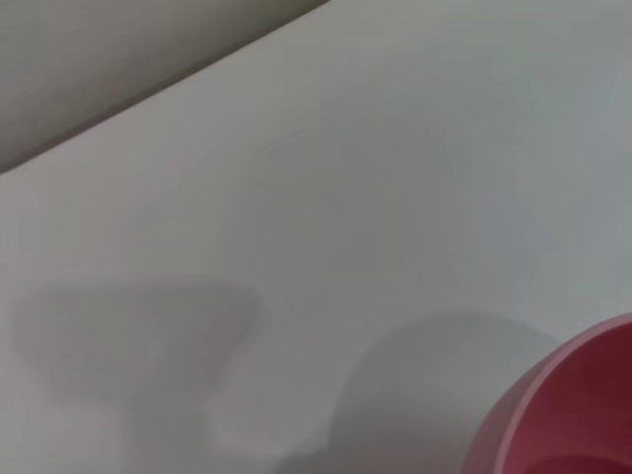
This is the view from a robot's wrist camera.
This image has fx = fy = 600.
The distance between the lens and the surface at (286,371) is 265 mm.
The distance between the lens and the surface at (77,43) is 305 mm.
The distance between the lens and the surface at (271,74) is 348 mm.
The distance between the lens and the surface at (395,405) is 263 mm.
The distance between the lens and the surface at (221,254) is 289 mm.
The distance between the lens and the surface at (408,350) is 276 mm.
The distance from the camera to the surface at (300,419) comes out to 256 mm.
